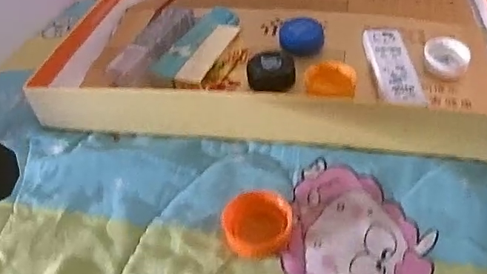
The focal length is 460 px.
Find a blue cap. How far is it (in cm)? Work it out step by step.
Position in the image: (301, 35)
Edges: (276, 36), (325, 36)
Size in the image = 325 - 276 = 49 px
Actual size ~ 3.1 cm
Depth = focal length * actual size / size in the image = 460 * 3.1 / 49 = 29.1 cm
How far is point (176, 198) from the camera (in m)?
0.224
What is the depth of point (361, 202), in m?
0.208
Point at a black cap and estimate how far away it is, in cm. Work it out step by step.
Position in the image: (272, 70)
Edges: (246, 71), (296, 71)
Size in the image = 296 - 246 = 50 px
Actual size ~ 2.9 cm
Depth = focal length * actual size / size in the image = 460 * 2.9 / 50 = 26.7 cm
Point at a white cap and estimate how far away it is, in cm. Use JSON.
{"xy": [445, 57], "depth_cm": 26.3}
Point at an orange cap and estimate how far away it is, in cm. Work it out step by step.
Position in the image: (256, 224)
Edges: (220, 224), (293, 224)
Size in the image = 293 - 220 = 73 px
Actual size ~ 3.2 cm
Depth = focal length * actual size / size in the image = 460 * 3.2 / 73 = 20.2 cm
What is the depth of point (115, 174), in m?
0.240
